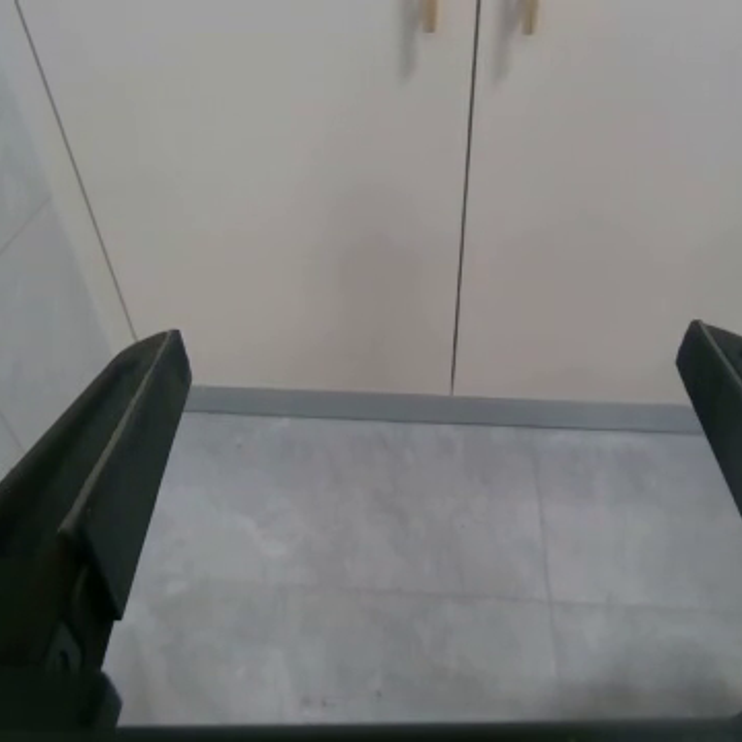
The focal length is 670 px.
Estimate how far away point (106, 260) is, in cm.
75.6
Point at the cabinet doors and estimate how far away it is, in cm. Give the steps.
Position in the image: (347, 186)
Opposite edges: (91, 196), (460, 196)
Apparent size = 460 - 91 = 369 px
Real size ≈ 38.3 cm
Depth = focal length * real size / apparent size = 670 * 38.3 / 369 = 69.5 cm
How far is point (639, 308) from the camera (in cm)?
76.6
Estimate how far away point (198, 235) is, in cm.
72.7
